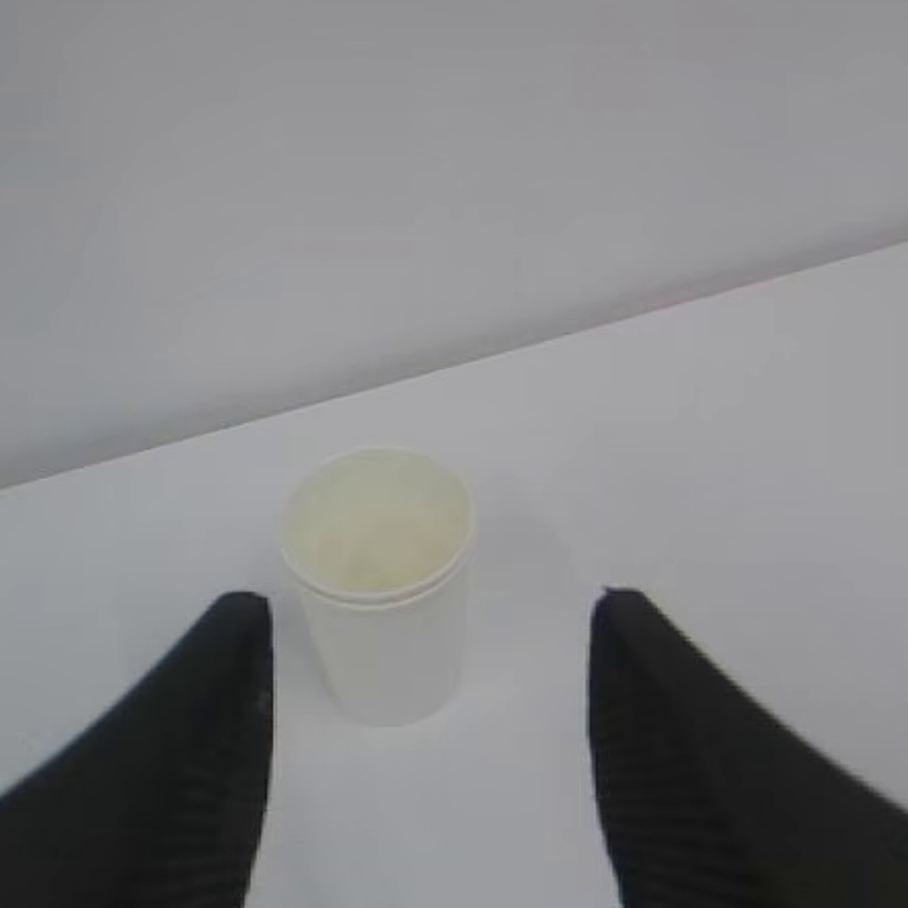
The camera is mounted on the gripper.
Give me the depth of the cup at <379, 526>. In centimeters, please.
38.0 centimeters
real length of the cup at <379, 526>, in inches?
4.0 inches
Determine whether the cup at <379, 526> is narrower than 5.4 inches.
yes
